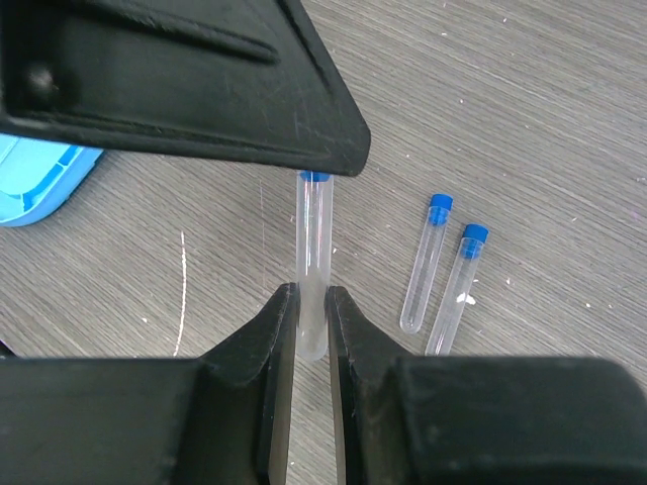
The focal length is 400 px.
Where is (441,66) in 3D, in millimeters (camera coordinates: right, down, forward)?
(84, -124, 270)

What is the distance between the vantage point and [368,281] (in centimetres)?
24.1

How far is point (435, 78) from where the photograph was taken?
268 mm

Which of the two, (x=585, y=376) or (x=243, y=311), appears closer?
(x=585, y=376)

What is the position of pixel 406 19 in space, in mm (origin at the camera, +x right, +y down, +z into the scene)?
(64, -163, 281)

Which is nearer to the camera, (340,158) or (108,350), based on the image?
(340,158)

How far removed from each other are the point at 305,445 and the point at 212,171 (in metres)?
0.182

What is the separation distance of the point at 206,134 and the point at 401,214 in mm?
179

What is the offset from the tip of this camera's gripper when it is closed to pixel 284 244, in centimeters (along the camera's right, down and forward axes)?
(-1.9, -2.0, 10.3)

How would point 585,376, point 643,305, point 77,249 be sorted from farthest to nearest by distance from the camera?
point 77,249 → point 643,305 → point 585,376

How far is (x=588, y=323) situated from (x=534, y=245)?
0.172 feet

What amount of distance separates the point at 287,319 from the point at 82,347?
208 millimetres

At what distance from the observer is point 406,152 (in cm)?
25.8

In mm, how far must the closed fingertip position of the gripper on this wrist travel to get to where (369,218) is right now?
112

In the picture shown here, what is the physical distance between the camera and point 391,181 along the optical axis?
25.4 cm

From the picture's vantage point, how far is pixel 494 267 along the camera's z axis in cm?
23.4

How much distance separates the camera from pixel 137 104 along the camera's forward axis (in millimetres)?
79

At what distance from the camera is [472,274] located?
0.233m

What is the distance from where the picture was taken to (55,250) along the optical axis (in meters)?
0.270

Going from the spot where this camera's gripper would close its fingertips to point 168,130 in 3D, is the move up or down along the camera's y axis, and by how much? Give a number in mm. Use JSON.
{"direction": "up", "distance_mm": 42}

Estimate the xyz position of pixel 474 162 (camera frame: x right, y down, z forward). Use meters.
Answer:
(0.099, -0.054, 0.251)

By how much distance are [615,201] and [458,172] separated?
93mm

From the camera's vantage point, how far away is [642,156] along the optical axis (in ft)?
0.788

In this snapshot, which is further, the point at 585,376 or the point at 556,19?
the point at 556,19

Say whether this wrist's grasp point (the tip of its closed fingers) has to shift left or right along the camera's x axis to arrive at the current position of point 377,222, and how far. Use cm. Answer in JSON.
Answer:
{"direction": "right", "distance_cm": 3.9}

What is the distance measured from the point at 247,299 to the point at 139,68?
18.3 cm

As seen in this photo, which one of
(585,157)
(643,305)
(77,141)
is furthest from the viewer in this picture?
(585,157)
